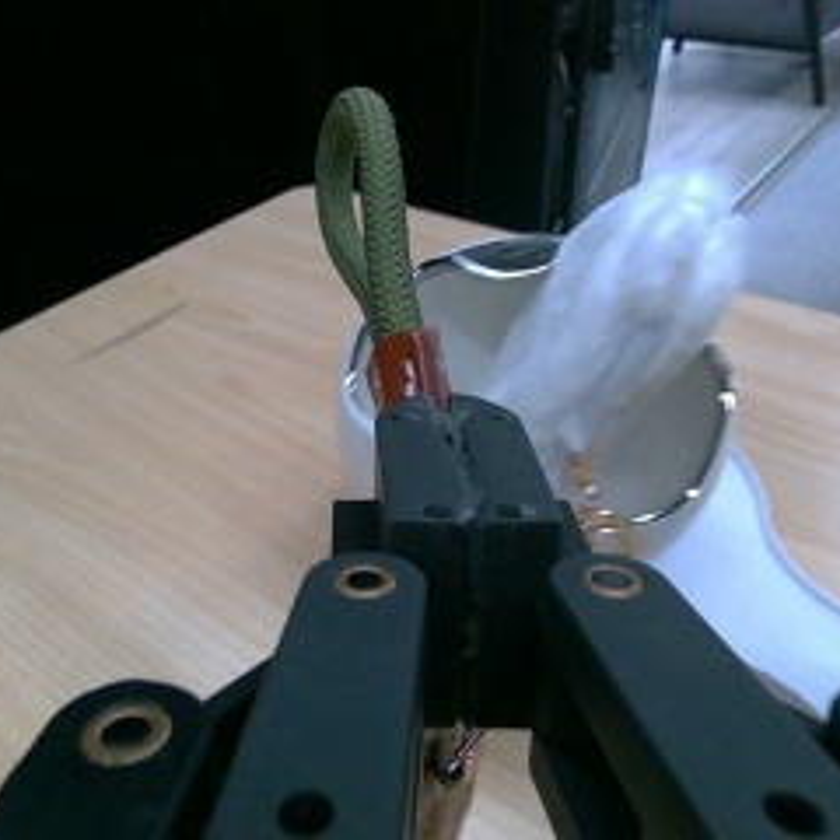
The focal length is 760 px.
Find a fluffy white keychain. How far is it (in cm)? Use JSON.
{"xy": [621, 316], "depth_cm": 18.8}
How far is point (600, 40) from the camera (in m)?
1.378
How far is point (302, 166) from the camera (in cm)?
145.9
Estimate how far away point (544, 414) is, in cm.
19.5
